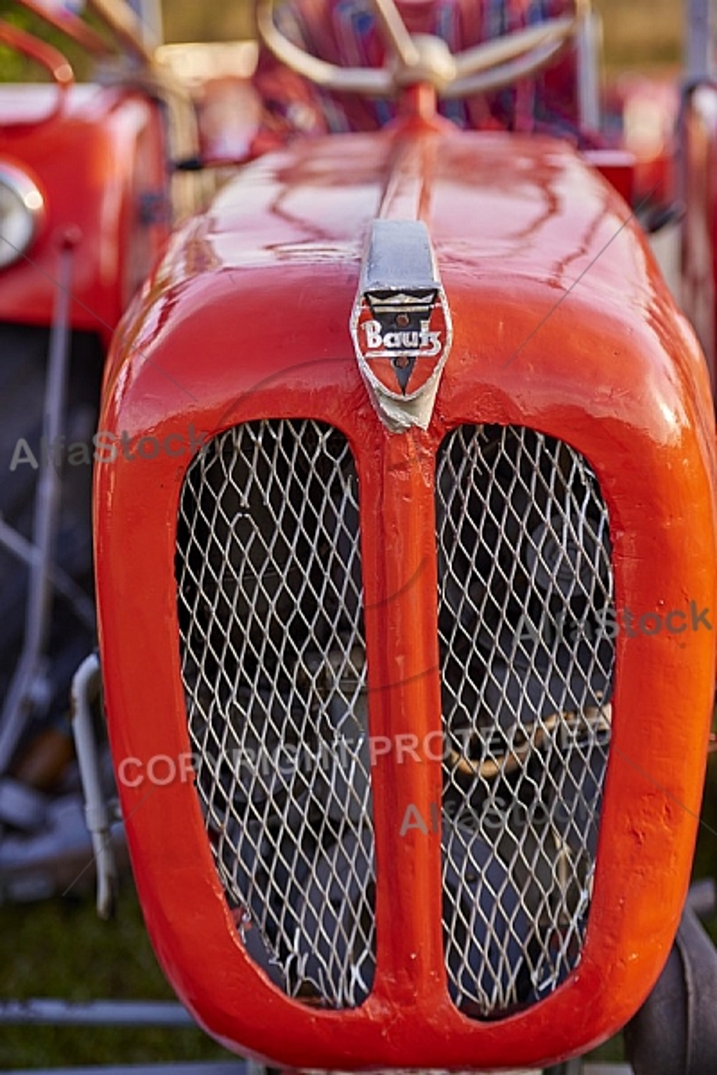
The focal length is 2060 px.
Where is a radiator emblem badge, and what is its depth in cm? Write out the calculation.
Location: (400, 323)
Opposite edges: (397, 221), (404, 429)
Size in the image = √((404 − 397)² + (429 − 221)²) = 208 px
Real size ≈ 14.3 cm
Distance from the camera = focal length × real size ÷ size in the image = 2060 × 14.3 ÷ 208 = 141.6 cm
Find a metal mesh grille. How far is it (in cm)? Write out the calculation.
Location: (284, 696)
Opposite edges: (262, 421), (310, 997)
Size in the image = √((310 − 262)² + (997 − 421)²) = 578 px
Real size ≈ 43.0 cm
Distance from the camera = focal length × real size ÷ size in the image = 2060 × 43.0 ÷ 578 = 153.3 cm
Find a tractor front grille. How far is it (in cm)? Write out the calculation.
Location: (321, 705)
Opposite edges: (343, 436), (466, 1011)
Size in the image = √((466 − 343)² + (1011 − 436)²) = 588 px
Real size ≈ 43.8 cm
Distance from the camera = focal length × real size ÷ size in the image = 2060 × 43.8 ÷ 588 = 153.4 cm
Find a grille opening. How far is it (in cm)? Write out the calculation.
Location: (522, 710)
Opposite edges: (511, 1011), (522, 430)
Size in the image = √((522 − 511)² + (1011 − 430)²) = 581 px
Real size ≈ 43.1 cm
Distance from the camera = focal length × real size ÷ size in the image = 2060 × 43.1 ÷ 581 = 152.8 cm
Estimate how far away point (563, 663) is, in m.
1.532
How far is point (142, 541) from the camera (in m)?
1.493
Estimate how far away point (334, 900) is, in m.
1.545
